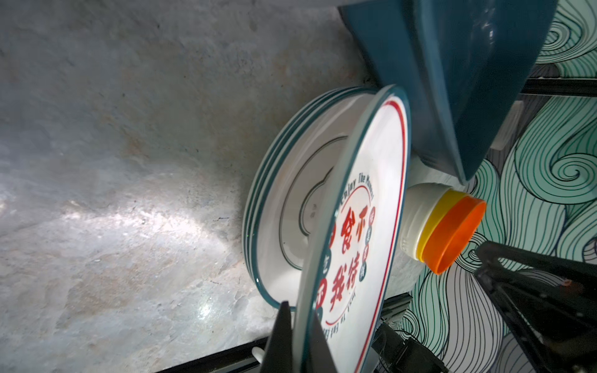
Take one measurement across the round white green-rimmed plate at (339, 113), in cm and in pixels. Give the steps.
True size ≈ 13.5 cm
Edges: (257, 287), (330, 94)
Size in the image = √((330 − 257)² + (287 − 94)²) = 206 px
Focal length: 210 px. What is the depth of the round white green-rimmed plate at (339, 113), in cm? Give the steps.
Depth = focal length × true size ÷ size in the image = 210 × 13.5 ÷ 206 = 13.8 cm
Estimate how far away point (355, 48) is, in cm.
18.0
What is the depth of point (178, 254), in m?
0.146
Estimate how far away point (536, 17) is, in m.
0.286
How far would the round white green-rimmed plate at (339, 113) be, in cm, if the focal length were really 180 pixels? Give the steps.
Depth = focal length × true size ÷ size in the image = 180 × 13.5 ÷ 206 = 11.8 cm
